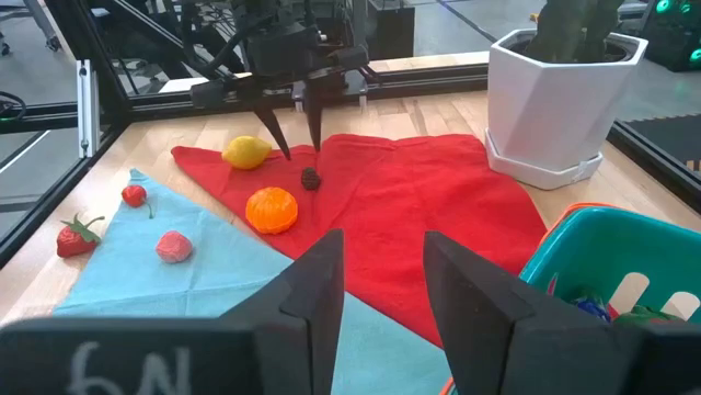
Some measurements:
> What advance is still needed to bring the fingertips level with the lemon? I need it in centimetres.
about 34.4 cm
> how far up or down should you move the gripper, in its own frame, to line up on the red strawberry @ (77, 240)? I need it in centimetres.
11.3 cm down
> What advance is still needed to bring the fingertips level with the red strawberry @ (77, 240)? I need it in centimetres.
about 22.1 cm
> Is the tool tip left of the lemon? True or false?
false
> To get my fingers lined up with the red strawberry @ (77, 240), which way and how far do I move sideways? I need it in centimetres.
28.6 cm left
